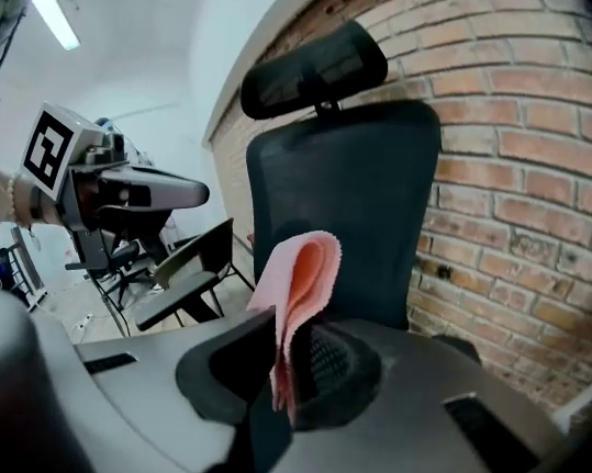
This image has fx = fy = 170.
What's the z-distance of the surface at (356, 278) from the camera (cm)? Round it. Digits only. 40
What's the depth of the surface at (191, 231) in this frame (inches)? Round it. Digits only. 87
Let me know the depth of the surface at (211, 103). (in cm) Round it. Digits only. 96
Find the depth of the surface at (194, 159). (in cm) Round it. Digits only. 196
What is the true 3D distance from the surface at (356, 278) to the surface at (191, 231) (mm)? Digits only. 2480
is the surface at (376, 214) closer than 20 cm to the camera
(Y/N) N
